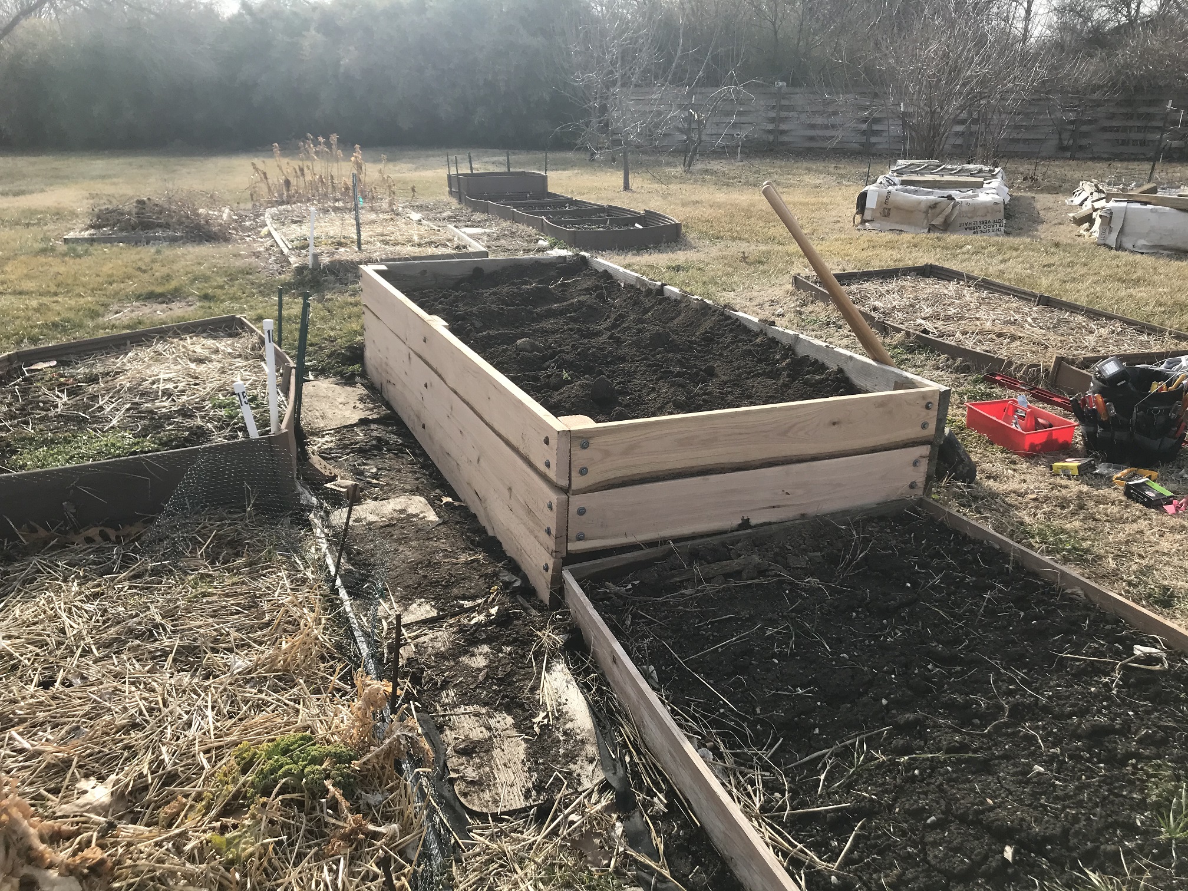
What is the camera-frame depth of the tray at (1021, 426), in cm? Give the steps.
Opposite edges: (965, 405), (1069, 447)
True size across the line of sight ~ 45.4 cm
Apparent size = sqrt((1069 - 965)**2 + (447 - 405)**2) = 112 px
Focal length ~ 960 px
Distance from the camera = focal length * true size / apparent size = 960 * 45.4 / 112 = 389.1 cm
